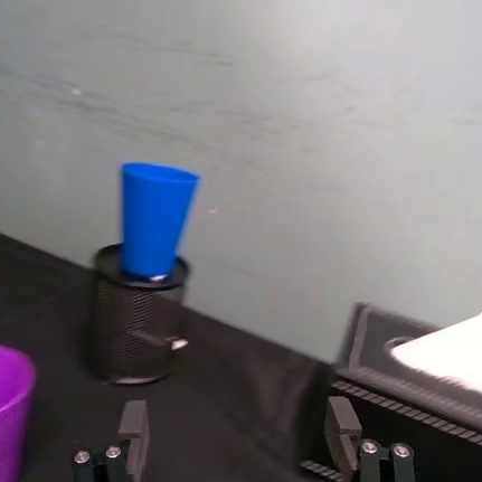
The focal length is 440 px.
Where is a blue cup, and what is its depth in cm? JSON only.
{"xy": [157, 190], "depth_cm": 32.2}
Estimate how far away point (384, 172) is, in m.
0.629
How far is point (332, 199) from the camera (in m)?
0.672
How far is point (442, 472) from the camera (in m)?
0.281
